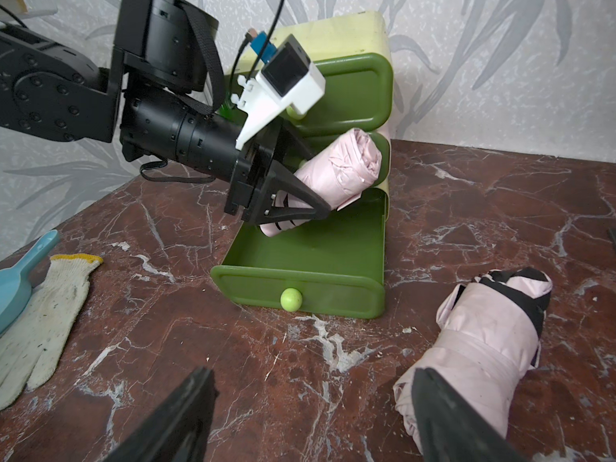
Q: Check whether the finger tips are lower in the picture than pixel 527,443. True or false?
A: false
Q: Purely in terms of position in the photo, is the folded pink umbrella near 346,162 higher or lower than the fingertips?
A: higher
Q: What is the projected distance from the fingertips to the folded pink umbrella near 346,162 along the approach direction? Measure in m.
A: 0.194
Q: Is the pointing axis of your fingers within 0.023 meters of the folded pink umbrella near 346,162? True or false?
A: false
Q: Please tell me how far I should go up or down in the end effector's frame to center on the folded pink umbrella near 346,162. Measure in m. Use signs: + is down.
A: -0.023
